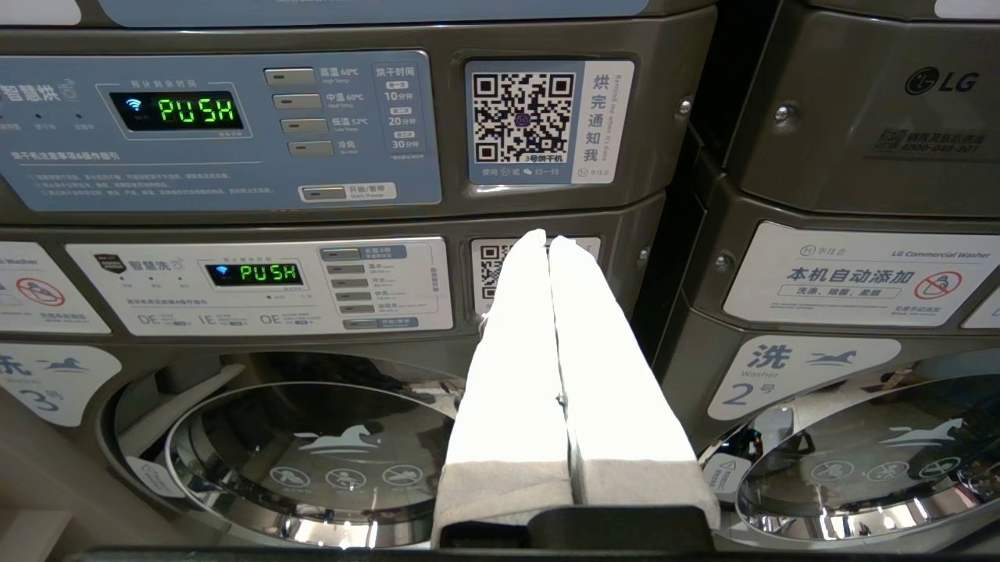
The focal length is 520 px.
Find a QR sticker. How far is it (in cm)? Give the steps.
Pixel: (539, 120)
Endpoints: (466, 122), (623, 122)
Apparent span = 623 - 466 = 157 px
Actual span ≈ 9.9 cm
Depth = focal length × actual span / apparent span = 520 × 9.9 / 157 = 32.8 cm
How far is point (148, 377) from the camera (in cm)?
53.5
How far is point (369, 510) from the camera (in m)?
0.748
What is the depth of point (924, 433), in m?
0.632
